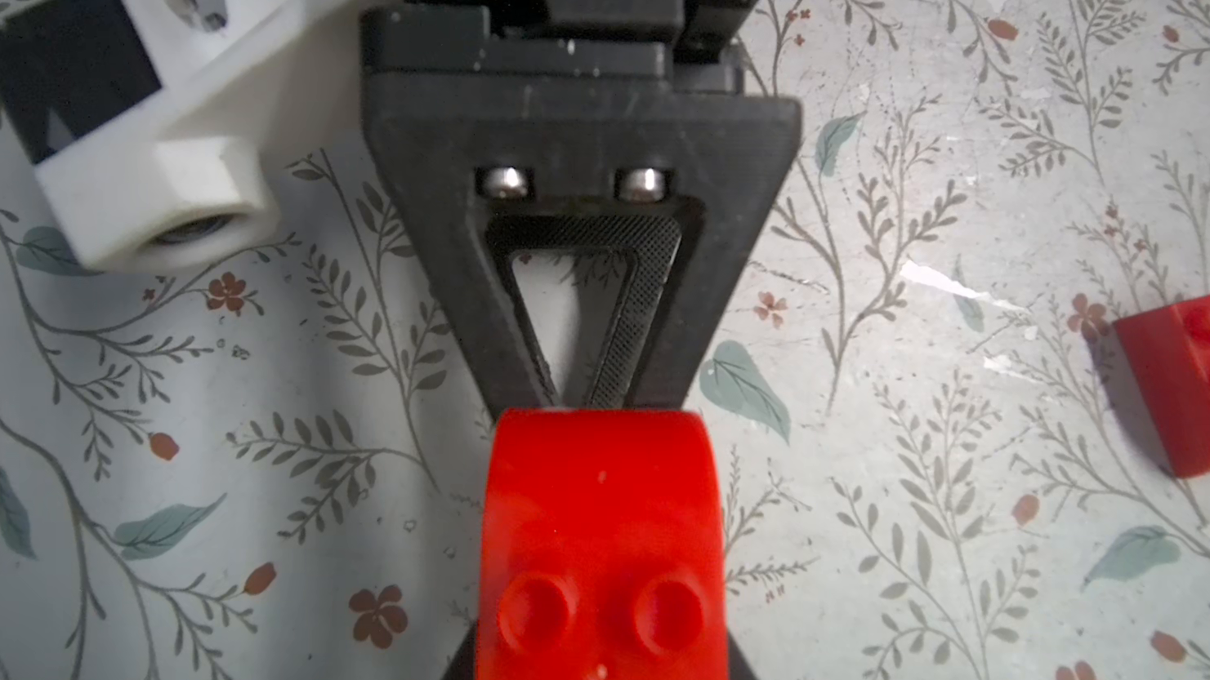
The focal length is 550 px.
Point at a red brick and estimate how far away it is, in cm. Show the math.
Pixel: (599, 522)
Opposite edges: (479, 616), (725, 616)
Size in pixels = 725 - 479 = 246 px
Physical size ≈ 3.2 cm
Distance from the camera = focal length · physical size / size in pixels = 550 · 3.2 / 246 = 7.2 cm
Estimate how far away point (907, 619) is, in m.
0.159
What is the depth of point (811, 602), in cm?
16.0
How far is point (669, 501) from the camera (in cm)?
7.5
